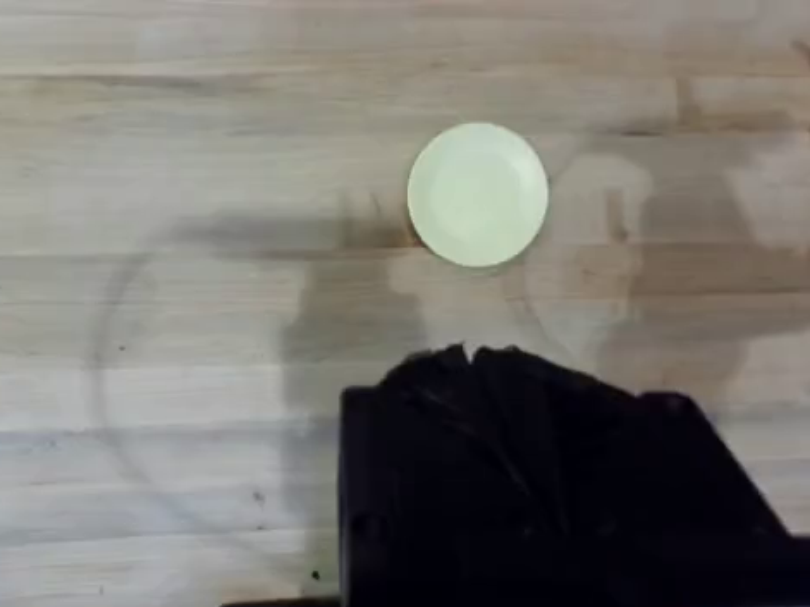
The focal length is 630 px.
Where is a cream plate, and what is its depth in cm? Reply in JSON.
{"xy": [478, 186], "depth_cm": 50.7}
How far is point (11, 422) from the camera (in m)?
0.491
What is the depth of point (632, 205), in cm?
52.1
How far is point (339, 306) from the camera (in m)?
0.507
